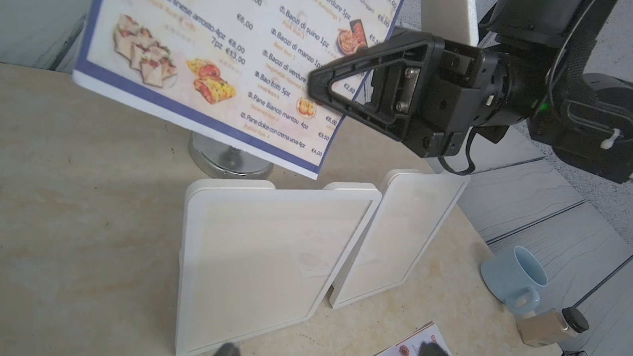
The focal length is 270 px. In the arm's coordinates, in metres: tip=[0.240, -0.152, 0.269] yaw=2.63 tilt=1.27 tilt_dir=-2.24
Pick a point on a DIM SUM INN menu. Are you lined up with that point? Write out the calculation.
DIM SUM INN menu: at (213, 24)
Going straight down, the gripper lands: below the image
Gap right in the image ≈ -0.078 m
Gap up in the image ≈ 0.123 m
Image right, in the arm's axes = (cos(yaw), sin(yaw)) = (cos(2.63), sin(2.63)) = (-0.872, 0.490)
Image up, in the arm's axes = (-sin(yaw), cos(yaw)) = (-0.490, -0.872)
Move = gap right * image right + gap up * image up = -0.078 * (-0.872, 0.490) + 0.123 * (-0.490, -0.872) = (0.008, -0.145) m
Target = tip + move = (0.240, -0.152) + (0.008, -0.145) = (0.248, -0.297) m
Distance to move = sqrt(0.008^2 + (-0.145)^2) = 0.145 m
Lined up (within 0.02 m)? 0.145 >= 0.02, so no
